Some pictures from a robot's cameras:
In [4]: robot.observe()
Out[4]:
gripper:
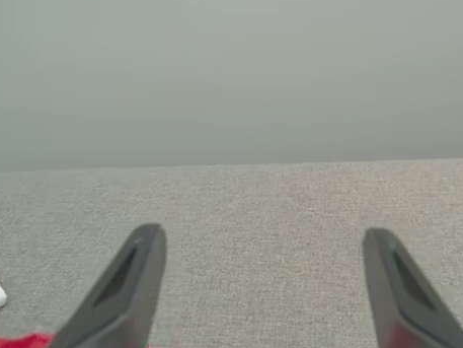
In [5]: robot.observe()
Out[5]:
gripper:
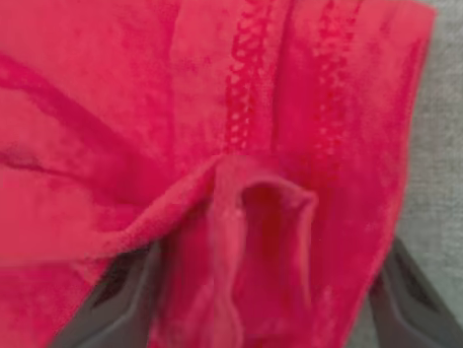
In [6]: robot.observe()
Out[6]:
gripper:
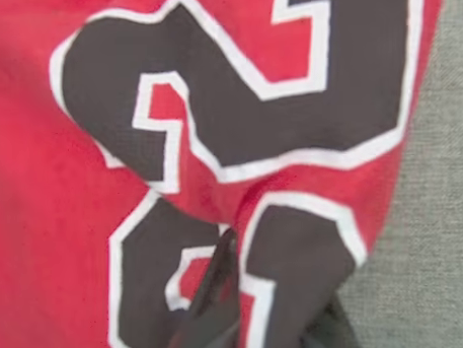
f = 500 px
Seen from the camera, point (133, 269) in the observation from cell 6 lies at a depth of one hundred nine millimetres.
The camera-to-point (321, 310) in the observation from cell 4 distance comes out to two hundred seventy-eight millimetres.
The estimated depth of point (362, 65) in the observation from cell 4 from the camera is five hundred seventy-seven millimetres.
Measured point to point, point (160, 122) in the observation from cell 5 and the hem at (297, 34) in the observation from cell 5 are thirty-two millimetres apart.
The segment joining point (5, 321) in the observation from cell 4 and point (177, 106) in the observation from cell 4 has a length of four hundred ten millimetres.
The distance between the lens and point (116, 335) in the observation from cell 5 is eighty millimetres.
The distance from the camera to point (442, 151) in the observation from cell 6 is one hundred forty-nine millimetres.
